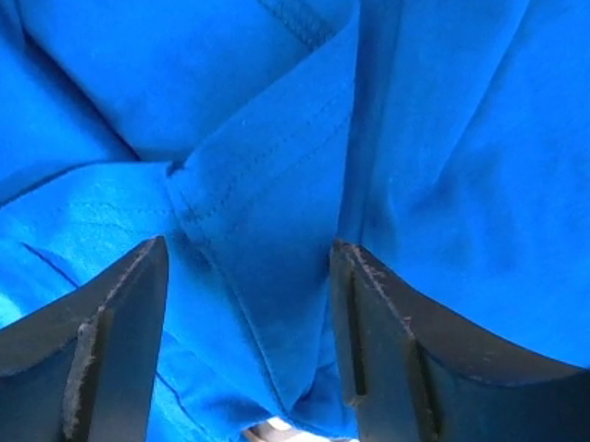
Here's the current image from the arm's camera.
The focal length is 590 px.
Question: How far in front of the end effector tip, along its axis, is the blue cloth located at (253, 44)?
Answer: 4.0 cm.

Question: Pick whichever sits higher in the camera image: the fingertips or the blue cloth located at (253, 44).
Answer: The blue cloth located at (253, 44).

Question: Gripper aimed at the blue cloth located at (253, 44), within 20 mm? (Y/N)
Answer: N.

